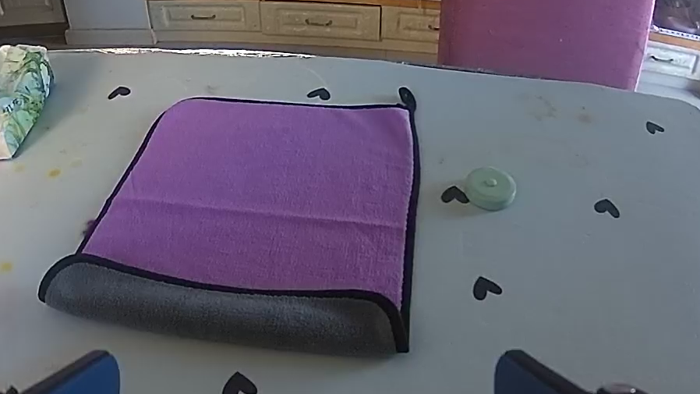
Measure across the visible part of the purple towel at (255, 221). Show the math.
Real span ≈ 29.1 cm
Edges: (102, 211), (412, 232)
Span in pixels = √((412 - 102)² + (232 - 211)²) = 311 px
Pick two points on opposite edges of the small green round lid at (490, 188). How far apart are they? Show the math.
Real span ≈ 4.9 cm
Edges: (467, 177), (512, 200)
Span in pixels = √((512 - 467)² + (200 - 177)²) = 51 px
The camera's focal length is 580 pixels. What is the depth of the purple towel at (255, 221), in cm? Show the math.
Depth = focal length × real span / span in pixels = 580 × 29.1 / 311 = 54.3 cm
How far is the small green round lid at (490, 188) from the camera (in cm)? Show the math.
Depth = focal length × real span / span in pixels = 580 × 4.9 / 51 = 55.7 cm
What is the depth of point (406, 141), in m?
0.598
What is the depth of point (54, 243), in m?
0.509
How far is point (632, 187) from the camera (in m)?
0.544
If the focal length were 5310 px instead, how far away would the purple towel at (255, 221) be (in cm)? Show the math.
Depth = focal length × real span / span in pixels = 5310 × 29.1 / 311 = 496.9 cm
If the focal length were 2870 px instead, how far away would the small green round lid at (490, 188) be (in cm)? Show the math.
Depth = focal length × real span / span in pixels = 2870 × 4.9 / 51 = 275.7 cm
